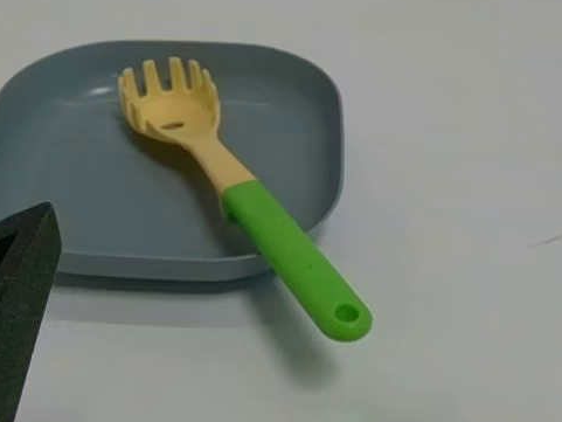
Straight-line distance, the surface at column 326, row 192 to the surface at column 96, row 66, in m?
0.120 m
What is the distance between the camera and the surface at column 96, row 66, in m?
0.327 m
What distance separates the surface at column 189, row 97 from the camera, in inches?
12.6 in
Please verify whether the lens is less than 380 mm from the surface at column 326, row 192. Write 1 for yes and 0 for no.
1
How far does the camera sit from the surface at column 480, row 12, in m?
0.412 m
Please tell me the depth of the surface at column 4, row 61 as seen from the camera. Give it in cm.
36.5 cm
